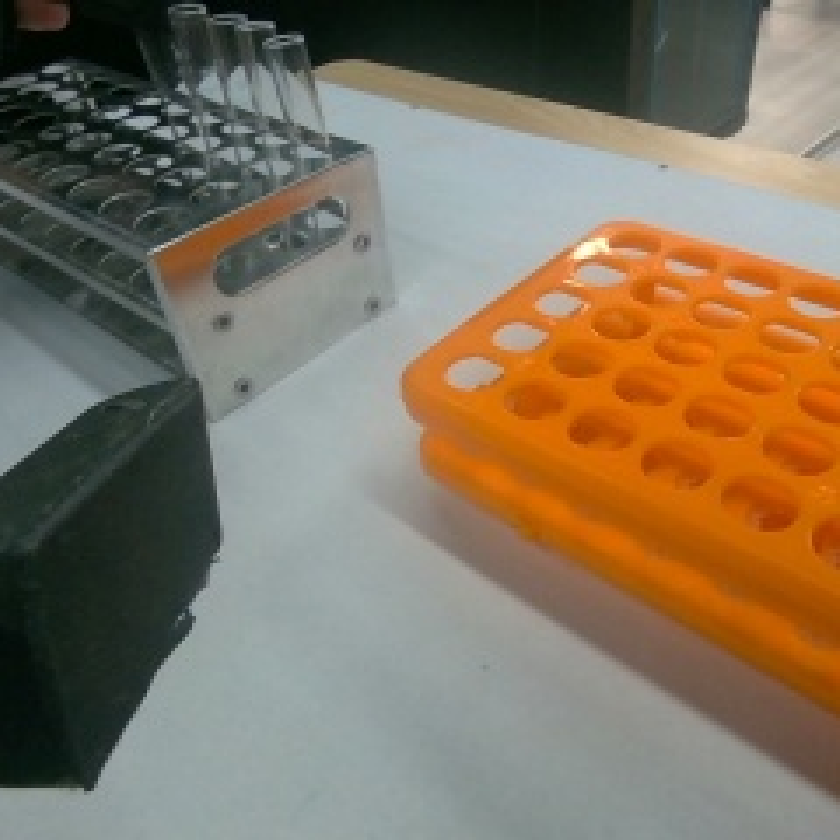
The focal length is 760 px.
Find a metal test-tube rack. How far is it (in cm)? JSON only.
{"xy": [183, 215], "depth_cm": 26.1}
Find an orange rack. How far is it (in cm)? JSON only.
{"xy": [645, 407], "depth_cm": 20.8}
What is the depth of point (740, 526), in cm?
17.5
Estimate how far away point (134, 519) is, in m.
0.077
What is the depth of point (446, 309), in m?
0.339
